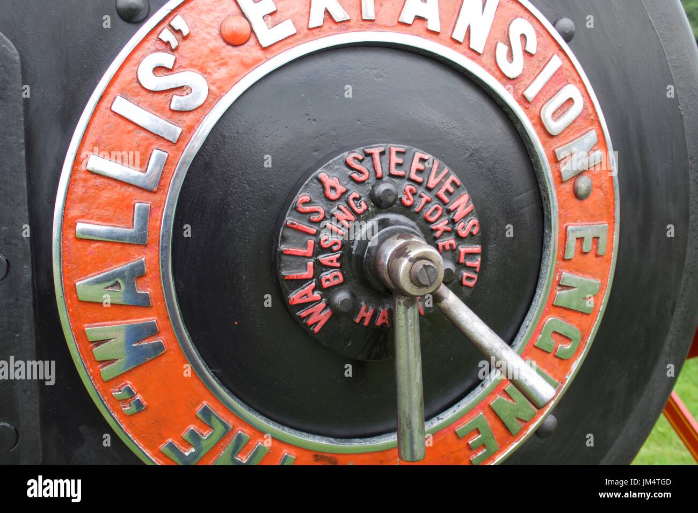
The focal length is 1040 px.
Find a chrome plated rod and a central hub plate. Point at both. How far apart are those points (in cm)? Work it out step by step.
Chrome plated rod: pixel (408, 380), depth ≈ 102.1 cm
Central hub plate: pixel (356, 229), depth ≈ 105.6 cm
Difference in the image plane ≈ 15.6 cm
Depth difference = 105.6 - 102.1 = 3.5 cm
Distance = sqrt(difference in the image plane^2 + depth difference^2) = sqrt(15.6^2 + 3.5^2) = 16.0 cm
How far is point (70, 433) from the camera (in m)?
1.040
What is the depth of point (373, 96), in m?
1.074
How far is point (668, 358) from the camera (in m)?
1.279
